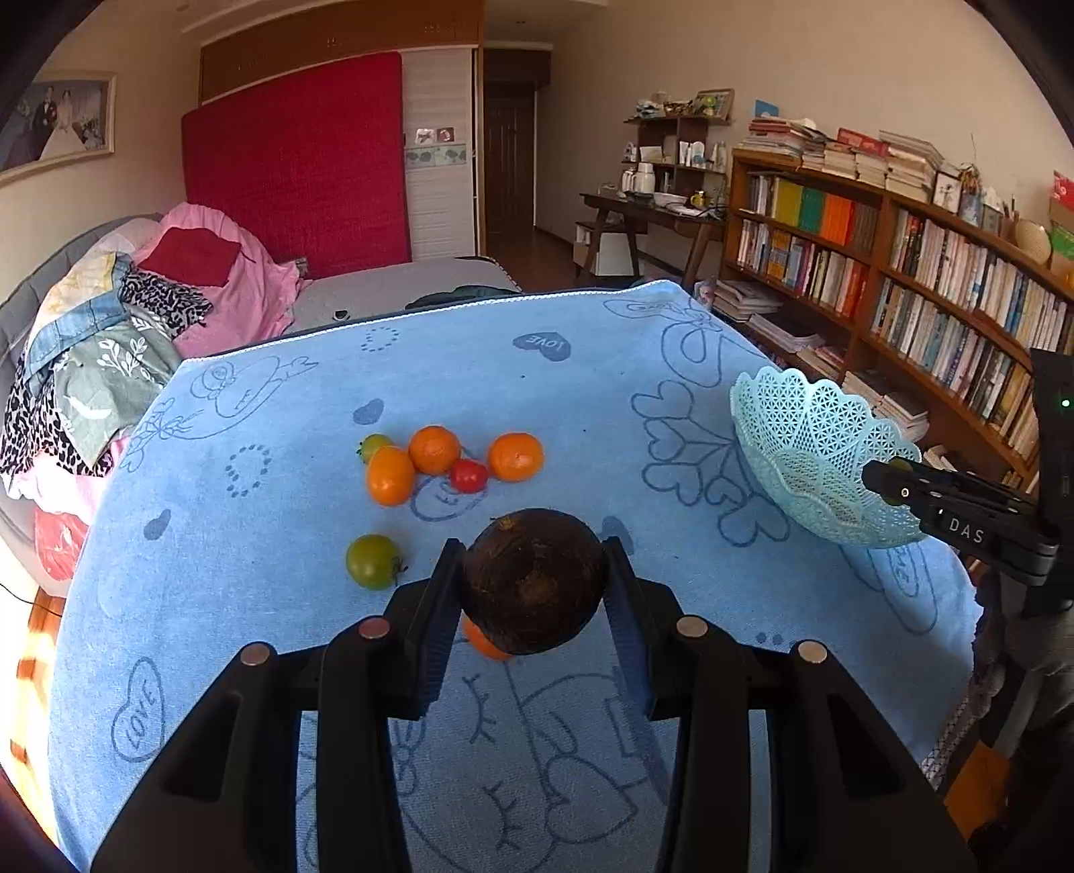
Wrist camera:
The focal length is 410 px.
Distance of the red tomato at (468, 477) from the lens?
29.3 cm.
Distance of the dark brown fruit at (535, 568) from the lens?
10.0 cm.
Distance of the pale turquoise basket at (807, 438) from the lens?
34.0 cm.
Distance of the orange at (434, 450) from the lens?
29.6 cm.
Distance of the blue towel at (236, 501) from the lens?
27.3 cm.
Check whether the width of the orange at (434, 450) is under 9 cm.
Yes.
